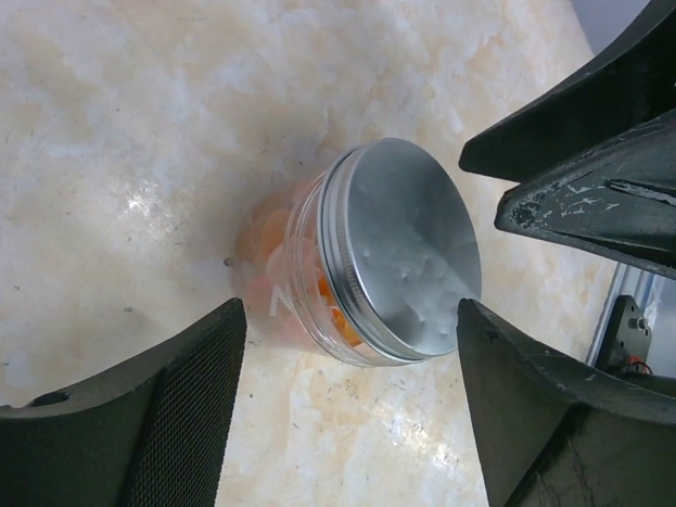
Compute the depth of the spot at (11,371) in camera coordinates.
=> approximately 15.7 cm
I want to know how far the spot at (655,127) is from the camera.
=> approximately 13.7 cm
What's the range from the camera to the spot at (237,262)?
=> approximately 20.7 cm
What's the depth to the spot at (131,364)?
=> approximately 9.4 cm
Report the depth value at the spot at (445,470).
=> approximately 28.4 cm
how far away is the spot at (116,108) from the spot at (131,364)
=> approximately 12.2 cm
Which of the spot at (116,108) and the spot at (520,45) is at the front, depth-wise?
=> the spot at (116,108)
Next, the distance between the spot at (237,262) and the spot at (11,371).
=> approximately 8.9 cm
